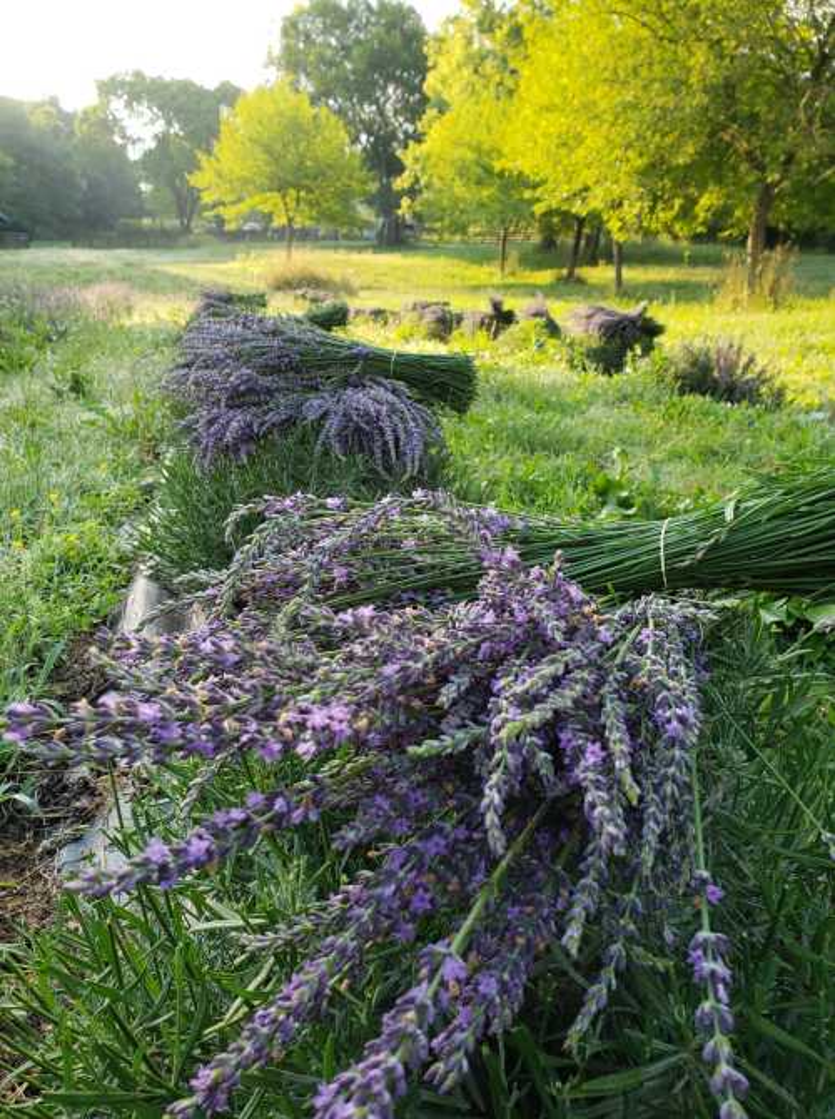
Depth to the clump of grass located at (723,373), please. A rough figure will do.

4.8m

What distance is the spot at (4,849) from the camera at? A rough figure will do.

1.9m

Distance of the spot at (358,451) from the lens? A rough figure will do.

2.4m

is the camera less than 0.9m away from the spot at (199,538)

no

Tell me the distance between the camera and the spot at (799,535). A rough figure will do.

1.7m

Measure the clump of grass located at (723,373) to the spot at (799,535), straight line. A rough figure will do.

3.3m

